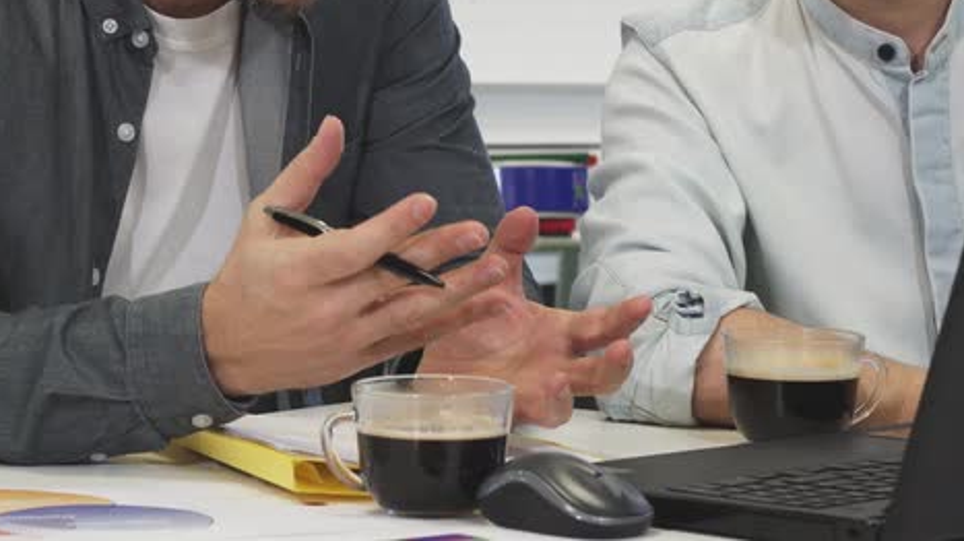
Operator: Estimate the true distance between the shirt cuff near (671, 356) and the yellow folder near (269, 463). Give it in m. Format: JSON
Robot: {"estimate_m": 0.49}
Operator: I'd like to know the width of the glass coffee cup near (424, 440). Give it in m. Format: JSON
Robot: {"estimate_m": 0.12}
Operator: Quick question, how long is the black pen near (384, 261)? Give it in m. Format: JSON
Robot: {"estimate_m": 0.13}
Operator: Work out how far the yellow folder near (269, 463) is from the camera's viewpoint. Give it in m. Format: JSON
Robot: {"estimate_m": 1.87}
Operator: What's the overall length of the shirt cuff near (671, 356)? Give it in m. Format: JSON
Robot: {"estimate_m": 0.13}
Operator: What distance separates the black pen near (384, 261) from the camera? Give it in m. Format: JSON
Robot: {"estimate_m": 1.83}
